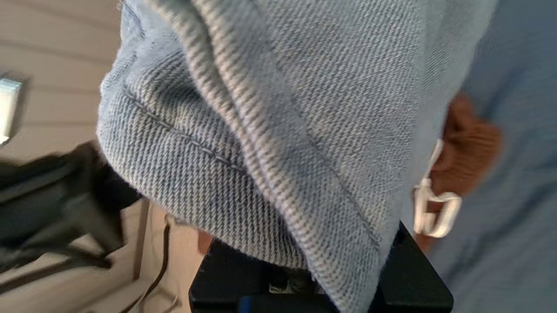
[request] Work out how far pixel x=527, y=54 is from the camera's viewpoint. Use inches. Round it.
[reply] 11
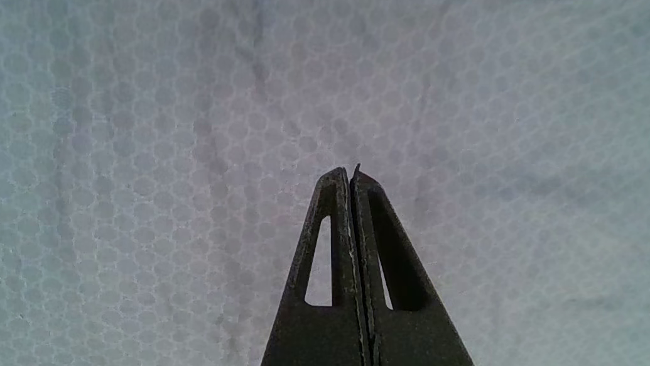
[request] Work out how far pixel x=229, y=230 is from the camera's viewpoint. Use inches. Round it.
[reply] 7
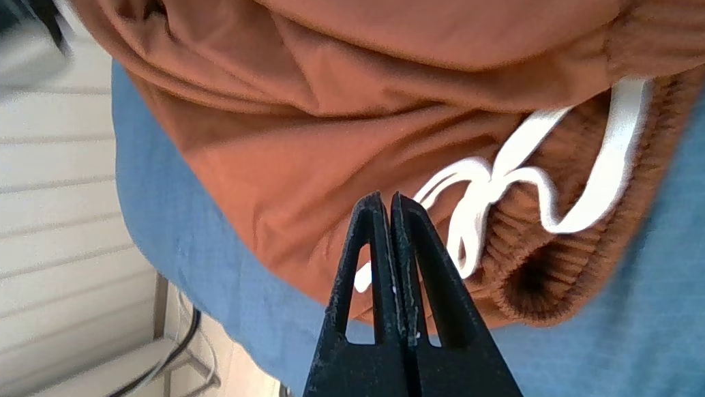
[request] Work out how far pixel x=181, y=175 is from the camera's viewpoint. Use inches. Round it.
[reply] 16
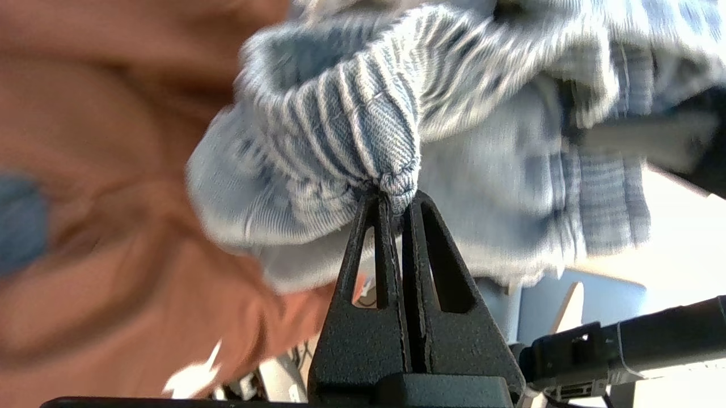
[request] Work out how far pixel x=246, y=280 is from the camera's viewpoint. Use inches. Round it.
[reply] 15
